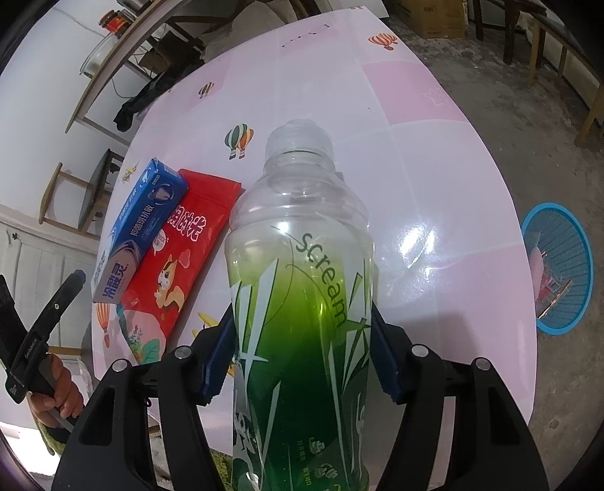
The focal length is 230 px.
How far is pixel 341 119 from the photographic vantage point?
0.549 feet

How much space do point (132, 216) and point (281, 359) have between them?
216 millimetres

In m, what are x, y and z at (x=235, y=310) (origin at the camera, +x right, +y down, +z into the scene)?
(-0.025, 0.024, 0.087)

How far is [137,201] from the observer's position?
0.610 feet

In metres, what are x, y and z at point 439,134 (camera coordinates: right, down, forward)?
(0.101, -0.084, 0.130)

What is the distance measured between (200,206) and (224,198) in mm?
31

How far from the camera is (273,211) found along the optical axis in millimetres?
89

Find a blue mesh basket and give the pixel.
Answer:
(558, 264)

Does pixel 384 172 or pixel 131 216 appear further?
pixel 131 216

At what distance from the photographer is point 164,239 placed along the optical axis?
0.217 metres

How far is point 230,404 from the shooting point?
144 millimetres

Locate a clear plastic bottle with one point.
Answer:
[302,264]

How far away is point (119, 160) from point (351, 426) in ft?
4.841

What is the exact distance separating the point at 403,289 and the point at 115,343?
0.370 m

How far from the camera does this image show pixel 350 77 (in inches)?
6.97

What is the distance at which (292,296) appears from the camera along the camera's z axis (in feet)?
0.257

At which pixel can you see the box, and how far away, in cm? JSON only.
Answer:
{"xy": [139, 219], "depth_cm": 19.8}

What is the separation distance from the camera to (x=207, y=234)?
0.184 meters

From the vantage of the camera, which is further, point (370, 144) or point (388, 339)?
point (370, 144)

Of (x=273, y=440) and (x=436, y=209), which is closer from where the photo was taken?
(x=273, y=440)
